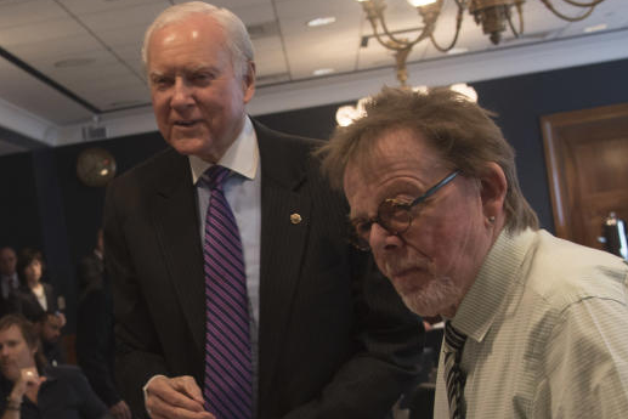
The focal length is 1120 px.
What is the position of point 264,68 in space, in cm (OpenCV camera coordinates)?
(-52, -142, 1150)

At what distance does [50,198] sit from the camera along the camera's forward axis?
12.6m

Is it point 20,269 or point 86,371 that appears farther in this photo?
point 20,269

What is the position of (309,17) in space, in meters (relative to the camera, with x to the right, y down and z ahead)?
(-0.05, -1.55, 9.33)

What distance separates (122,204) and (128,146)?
36.4 ft

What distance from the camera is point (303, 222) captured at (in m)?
2.02

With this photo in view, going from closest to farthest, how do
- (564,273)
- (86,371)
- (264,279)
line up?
1. (564,273)
2. (264,279)
3. (86,371)

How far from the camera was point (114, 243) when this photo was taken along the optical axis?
7.11ft

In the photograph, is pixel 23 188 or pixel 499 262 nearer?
pixel 499 262

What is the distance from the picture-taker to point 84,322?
7510 mm

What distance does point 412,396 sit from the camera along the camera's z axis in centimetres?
499

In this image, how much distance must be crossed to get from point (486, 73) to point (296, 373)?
11.7 meters

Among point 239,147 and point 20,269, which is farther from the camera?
point 20,269

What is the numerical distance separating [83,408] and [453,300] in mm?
3930

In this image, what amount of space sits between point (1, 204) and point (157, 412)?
10828 mm

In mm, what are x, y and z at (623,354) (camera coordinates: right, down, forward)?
(333, 159, 1264)

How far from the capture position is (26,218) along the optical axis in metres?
12.2

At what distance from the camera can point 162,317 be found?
2054 millimetres

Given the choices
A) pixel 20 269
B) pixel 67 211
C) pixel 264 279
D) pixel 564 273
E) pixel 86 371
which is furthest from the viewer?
pixel 67 211

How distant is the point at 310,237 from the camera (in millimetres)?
2016

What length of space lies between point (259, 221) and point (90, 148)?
1121 centimetres

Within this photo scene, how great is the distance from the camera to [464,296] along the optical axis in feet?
4.83

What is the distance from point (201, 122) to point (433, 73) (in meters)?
11.2
